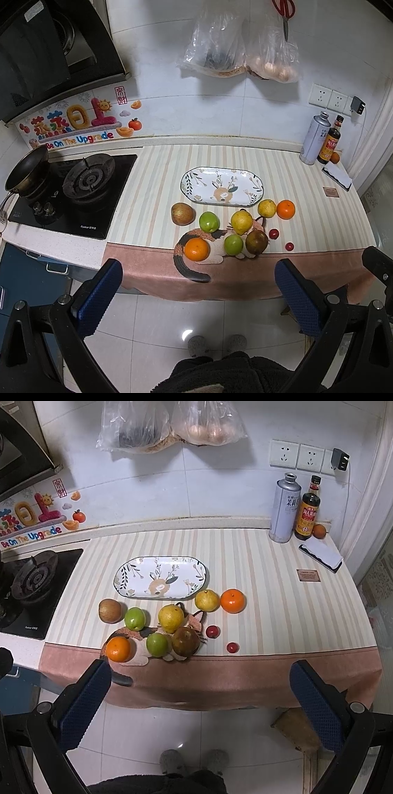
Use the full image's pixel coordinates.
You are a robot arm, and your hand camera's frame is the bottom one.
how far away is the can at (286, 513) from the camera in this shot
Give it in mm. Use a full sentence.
The distance from the camera to the can at (286, 513) is 599 mm.
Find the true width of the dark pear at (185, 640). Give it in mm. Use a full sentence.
To grasp the dark pear at (185, 640), the gripper must open about 62 mm.
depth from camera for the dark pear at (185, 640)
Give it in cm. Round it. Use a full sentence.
The dark pear at (185, 640) lies at roughly 46 cm from the camera.
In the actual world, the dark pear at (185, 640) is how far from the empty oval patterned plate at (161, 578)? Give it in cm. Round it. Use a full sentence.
Measured point to point, the dark pear at (185, 640) and the empty oval patterned plate at (161, 578) are 24 cm apart.
